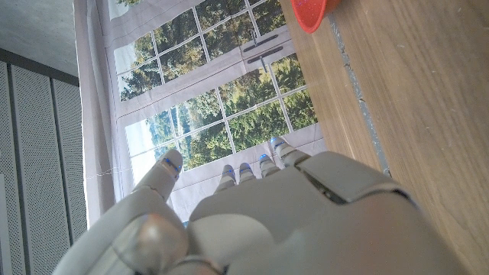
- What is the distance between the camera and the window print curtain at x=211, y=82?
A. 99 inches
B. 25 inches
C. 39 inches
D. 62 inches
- B.
